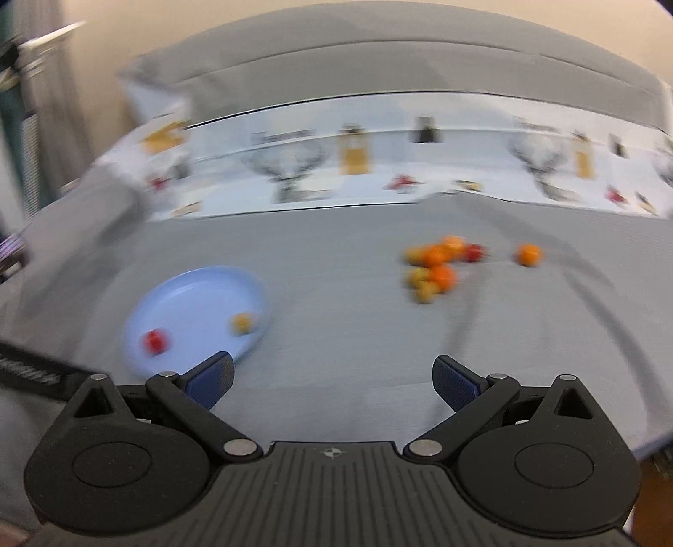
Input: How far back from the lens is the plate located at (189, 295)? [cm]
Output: 41.8 cm
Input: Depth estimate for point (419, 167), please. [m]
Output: 0.653 m
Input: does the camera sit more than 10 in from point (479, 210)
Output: Yes
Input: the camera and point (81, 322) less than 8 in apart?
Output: No
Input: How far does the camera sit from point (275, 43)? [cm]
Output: 53.3 cm
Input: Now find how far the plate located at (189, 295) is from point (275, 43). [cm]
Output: 55.9 cm
